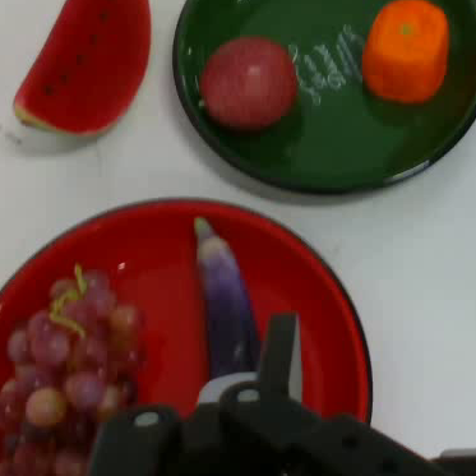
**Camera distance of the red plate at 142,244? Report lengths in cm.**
approximately 51.0cm

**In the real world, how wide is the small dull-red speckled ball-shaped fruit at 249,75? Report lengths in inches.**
approximately 2.5in

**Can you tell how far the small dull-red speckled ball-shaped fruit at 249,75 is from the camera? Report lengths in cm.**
approximately 50.3cm

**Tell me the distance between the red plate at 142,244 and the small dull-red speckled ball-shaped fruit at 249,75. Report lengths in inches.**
approximately 5.2in

